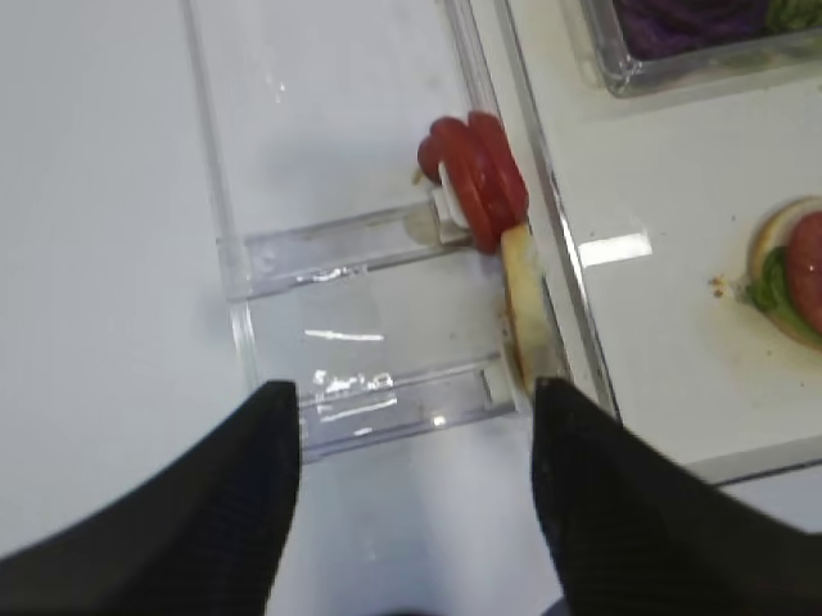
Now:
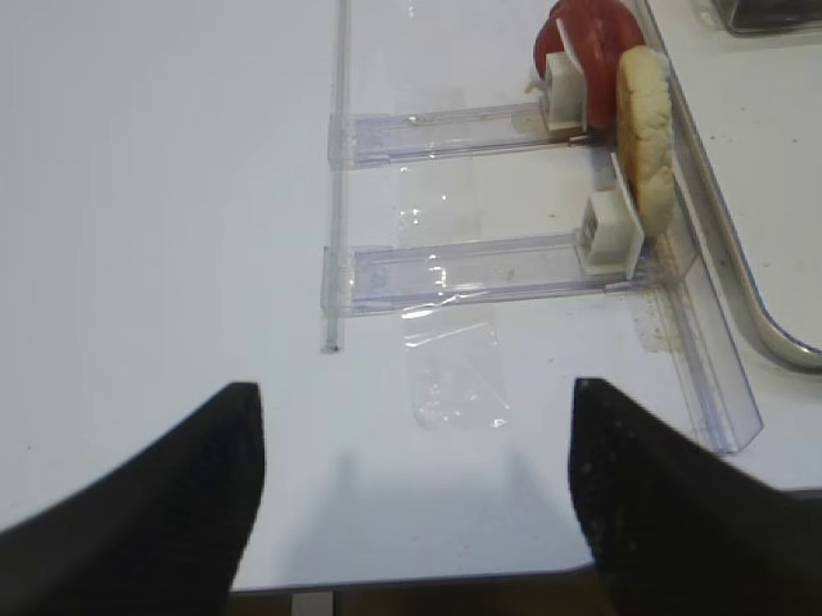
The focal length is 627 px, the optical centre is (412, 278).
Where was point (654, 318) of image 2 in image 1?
hidden
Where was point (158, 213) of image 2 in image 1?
[68, 377]
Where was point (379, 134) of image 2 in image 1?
[273, 251]
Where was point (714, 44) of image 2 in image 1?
[594, 104]
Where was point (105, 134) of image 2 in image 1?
out of view
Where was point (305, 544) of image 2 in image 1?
out of view
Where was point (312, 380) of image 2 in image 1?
hidden
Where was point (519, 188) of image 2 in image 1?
[418, 306]
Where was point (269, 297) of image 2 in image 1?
hidden
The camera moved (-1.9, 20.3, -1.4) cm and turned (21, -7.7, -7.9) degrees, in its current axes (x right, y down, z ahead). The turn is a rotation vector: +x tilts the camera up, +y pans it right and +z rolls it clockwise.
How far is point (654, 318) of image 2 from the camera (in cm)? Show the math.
Match in image 1: hidden, so can't triangulate
Estimated depth: about 30.1 cm
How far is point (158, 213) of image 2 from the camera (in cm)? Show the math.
Match in image 1: (68, 377)
Lens distortion: small
With the camera's turn undone = (68, 377) rotated by (-21, 7.7, 7.9) degrees = (111, 574)
Parallax in y = 574 - 213 = 361 px
Pixels from centre = 574 - 278 = 296 px
Depth = (focal length * move down - pixels from centre * move ahead) / parallax = (627 * 20.3 - 296 * (-1.4)) / 361 = (12728.1 - (-414.4)) / 361 = 13142.5 / 361 = 36.4 cm
